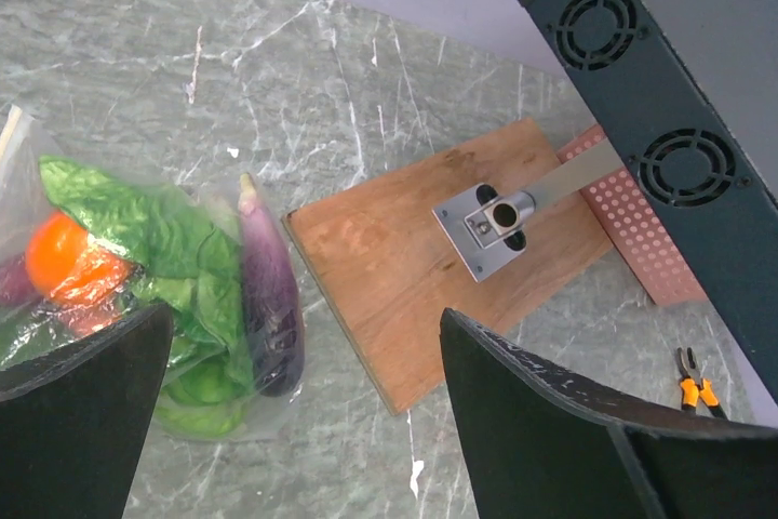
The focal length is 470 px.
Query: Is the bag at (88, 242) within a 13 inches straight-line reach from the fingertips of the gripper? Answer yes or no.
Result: Yes
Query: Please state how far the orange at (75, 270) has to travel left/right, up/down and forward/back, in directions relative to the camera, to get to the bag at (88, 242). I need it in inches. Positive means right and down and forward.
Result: [0.4, -0.6, -0.2]
